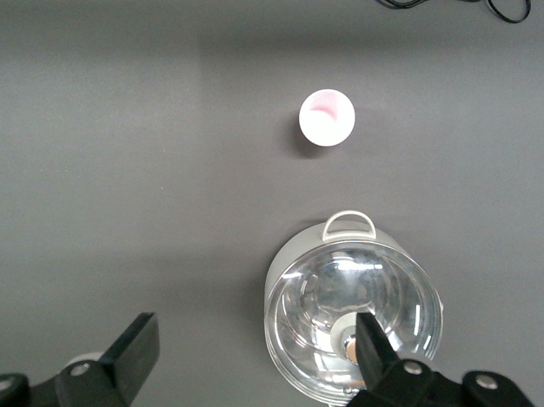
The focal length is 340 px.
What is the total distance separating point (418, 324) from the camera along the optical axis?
49.8 centimetres

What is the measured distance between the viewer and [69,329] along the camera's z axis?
60.0 centimetres

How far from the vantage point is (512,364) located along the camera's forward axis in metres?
0.60

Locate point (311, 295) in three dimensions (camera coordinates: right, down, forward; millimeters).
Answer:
(66, 154, 560)

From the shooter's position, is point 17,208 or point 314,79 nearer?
point 314,79

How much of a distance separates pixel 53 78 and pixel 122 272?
13.31 inches

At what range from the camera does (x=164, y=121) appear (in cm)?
54.7

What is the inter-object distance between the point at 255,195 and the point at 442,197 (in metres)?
0.31

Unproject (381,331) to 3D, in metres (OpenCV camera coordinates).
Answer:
(0.043, 0.050, 0.131)

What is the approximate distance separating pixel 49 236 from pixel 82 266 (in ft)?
0.25

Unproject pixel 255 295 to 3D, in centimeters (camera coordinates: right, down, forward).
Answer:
(-2.8, 16.1, 58.6)

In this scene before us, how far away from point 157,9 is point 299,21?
8.77 inches

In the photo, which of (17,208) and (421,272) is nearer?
(421,272)

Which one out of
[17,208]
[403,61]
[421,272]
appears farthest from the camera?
[17,208]

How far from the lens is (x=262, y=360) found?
60.3 cm

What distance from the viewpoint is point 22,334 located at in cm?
60.2

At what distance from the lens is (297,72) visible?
1.755 feet

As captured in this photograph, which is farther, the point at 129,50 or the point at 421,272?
the point at 129,50

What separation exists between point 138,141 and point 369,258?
1.357ft

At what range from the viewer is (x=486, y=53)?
52.5 cm

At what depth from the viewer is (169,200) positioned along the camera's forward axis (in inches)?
22.24

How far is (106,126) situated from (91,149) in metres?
0.05

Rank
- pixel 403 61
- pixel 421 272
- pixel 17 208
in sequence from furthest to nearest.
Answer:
1. pixel 17 208
2. pixel 403 61
3. pixel 421 272
